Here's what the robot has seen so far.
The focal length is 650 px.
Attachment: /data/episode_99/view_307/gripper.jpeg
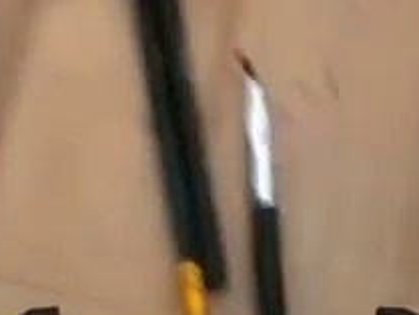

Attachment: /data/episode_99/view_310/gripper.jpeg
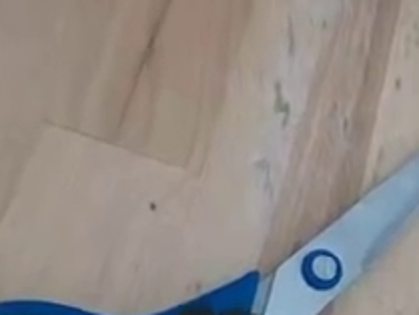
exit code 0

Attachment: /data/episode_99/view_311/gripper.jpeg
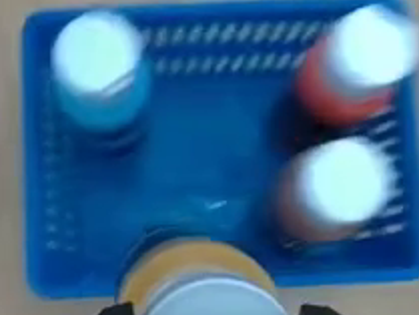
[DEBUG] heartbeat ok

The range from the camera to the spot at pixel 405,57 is 22 centimetres.
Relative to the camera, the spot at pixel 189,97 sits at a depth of 31 centimetres.
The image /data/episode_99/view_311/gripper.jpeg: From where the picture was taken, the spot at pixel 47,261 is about 25 centimetres away.
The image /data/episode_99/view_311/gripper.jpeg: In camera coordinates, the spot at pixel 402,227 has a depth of 26 centimetres.
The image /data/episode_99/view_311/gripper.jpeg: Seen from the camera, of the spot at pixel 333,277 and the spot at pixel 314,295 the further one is the spot at pixel 314,295.
